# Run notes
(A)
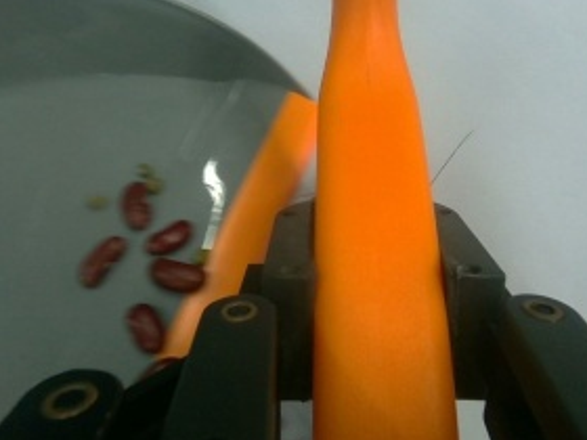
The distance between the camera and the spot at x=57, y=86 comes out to 7 inches.
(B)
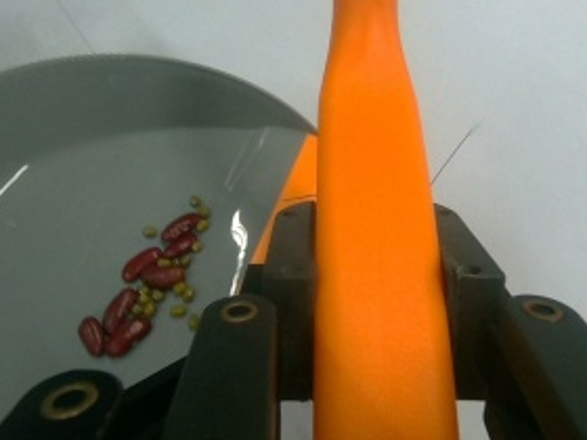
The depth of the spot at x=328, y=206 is 4 inches.
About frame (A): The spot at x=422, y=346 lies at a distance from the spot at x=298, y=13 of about 7 inches.
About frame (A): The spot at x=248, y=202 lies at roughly 6 inches from the camera.
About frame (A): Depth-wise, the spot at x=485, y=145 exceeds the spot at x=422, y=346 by 4 inches.
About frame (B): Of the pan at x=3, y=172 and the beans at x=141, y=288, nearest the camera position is the beans.
